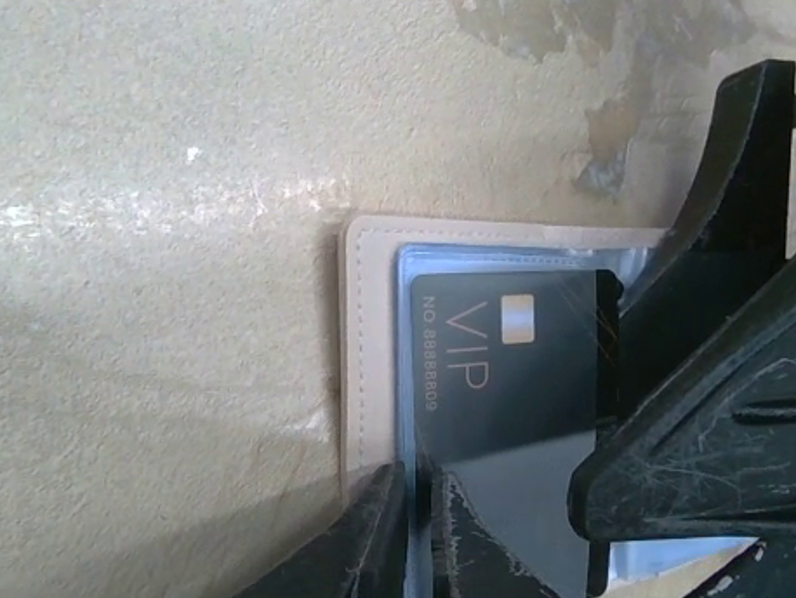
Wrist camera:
With the gripper as reference, the dark VIP card at pixel 504,376 sits to the right.
Looking down the gripper's axis, the fingertips are behind the dark VIP card at pixel 504,376 by 1 inch.
